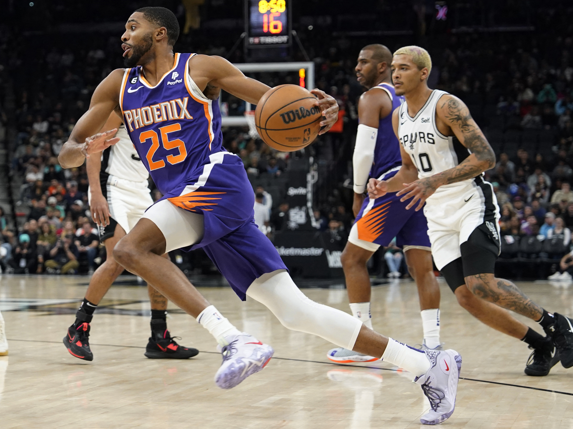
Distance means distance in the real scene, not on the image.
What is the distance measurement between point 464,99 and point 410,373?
15.7m

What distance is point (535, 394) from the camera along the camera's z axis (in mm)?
3733

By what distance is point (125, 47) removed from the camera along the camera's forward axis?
11.3ft

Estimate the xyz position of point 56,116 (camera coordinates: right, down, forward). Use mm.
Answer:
(-6398, -2735, 19474)

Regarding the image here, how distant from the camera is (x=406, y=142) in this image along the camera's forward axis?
449 centimetres

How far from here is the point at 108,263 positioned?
16.0 feet

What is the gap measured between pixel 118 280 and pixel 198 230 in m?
10.2

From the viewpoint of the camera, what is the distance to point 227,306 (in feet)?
27.1

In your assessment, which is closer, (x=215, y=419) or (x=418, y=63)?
(x=215, y=419)

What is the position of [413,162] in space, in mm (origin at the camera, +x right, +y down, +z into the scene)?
(826, -339, 4599)

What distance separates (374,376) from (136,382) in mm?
1416

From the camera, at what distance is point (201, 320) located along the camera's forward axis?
118 inches

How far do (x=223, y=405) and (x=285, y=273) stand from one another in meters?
0.79

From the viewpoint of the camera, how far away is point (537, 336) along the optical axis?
14.1 ft

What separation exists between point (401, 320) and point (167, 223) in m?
4.25

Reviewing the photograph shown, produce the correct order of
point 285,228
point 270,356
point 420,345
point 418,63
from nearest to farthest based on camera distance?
point 270,356
point 418,63
point 420,345
point 285,228

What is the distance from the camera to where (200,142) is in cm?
337

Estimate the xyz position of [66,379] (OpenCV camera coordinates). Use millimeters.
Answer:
(-1280, 963, 4074)

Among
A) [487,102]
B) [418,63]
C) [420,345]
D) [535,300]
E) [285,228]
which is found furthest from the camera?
[487,102]

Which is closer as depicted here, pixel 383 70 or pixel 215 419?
pixel 215 419

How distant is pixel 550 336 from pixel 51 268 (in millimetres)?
12131

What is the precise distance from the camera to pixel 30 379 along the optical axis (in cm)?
405

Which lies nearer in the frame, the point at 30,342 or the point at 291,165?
the point at 30,342
